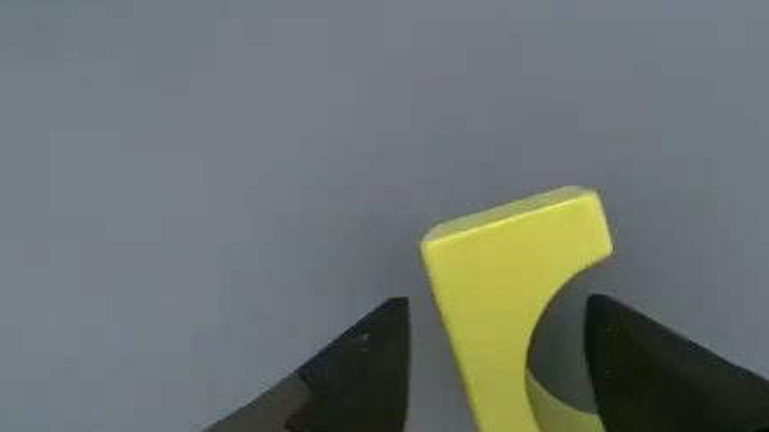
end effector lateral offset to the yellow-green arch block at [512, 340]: 0.1 cm to the right
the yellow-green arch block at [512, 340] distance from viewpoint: 8.9 cm
